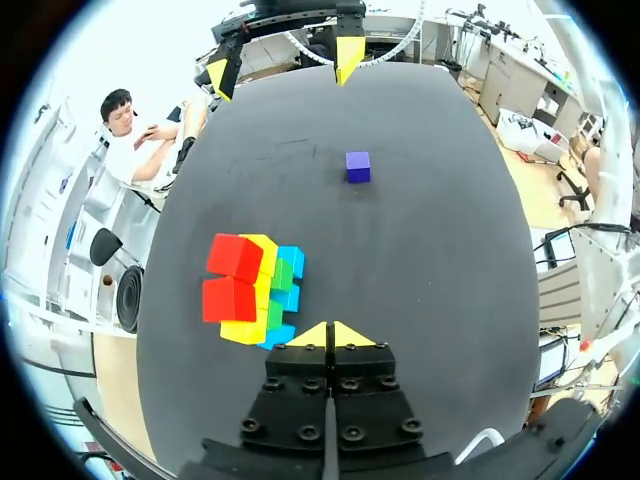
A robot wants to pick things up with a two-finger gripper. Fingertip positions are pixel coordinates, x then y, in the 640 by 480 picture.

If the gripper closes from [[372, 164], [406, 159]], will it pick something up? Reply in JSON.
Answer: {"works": false, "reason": "finger_hits_object"}

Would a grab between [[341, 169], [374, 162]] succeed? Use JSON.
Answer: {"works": true}

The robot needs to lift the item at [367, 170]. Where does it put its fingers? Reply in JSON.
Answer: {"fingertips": [[340, 172], [377, 170]]}

